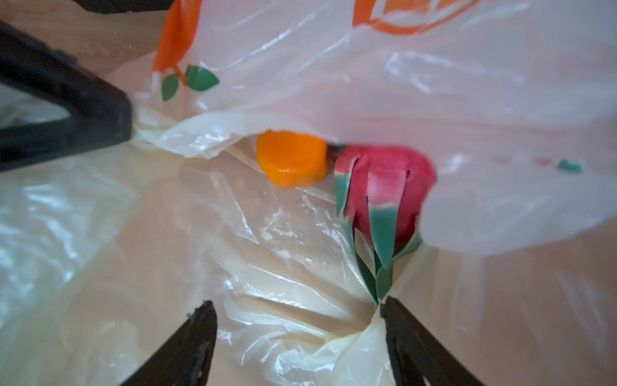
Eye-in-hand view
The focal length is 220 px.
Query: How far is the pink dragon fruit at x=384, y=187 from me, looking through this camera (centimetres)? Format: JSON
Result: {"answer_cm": 14.7}
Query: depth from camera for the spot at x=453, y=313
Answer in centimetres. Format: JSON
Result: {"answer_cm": 19.8}
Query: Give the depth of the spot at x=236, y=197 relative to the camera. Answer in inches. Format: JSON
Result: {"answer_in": 9.6}
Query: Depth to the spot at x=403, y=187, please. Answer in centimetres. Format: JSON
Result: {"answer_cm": 14.5}
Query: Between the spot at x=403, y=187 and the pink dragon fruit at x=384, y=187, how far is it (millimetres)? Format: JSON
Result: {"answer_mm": 12}
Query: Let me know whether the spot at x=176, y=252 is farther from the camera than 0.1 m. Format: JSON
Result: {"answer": true}
